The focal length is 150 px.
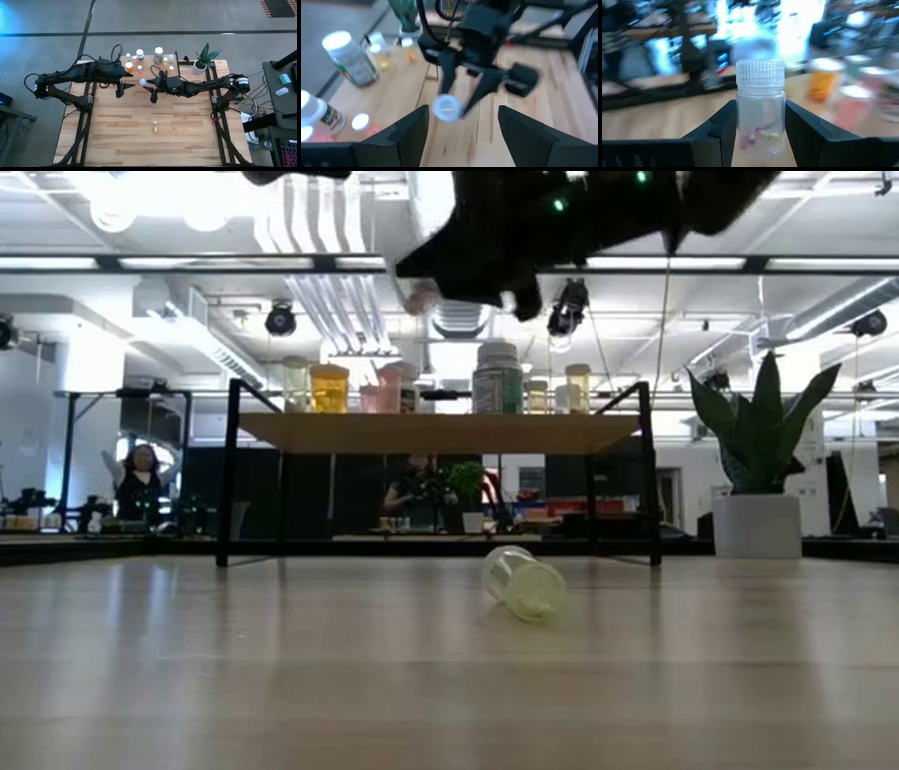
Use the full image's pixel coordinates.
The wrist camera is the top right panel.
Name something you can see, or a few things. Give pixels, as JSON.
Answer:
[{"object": "clear bottle", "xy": [760, 109]}]

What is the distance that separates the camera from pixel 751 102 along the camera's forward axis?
0.291ft

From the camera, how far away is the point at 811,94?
26.4cm

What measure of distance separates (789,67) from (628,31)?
1.509 meters

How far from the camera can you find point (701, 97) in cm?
50.3

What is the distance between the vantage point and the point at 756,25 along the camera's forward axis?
154.02 inches

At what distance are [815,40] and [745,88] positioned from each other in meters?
3.545

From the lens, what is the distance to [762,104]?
8.8 centimetres

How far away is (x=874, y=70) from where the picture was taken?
0.226m

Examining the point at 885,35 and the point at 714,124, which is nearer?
the point at 714,124

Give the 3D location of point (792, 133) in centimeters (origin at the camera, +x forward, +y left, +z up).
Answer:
(8.8, -2.5, -3.0)

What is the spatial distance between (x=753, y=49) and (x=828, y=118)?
3012 mm

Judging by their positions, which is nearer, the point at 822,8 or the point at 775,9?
the point at 822,8

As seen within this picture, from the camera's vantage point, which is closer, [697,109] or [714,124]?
[714,124]

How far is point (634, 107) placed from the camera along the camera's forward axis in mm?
457

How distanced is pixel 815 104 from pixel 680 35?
0.397 m

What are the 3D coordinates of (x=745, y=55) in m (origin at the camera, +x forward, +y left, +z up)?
(2.855, 0.072, 0.492)

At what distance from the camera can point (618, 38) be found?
129.4 centimetres
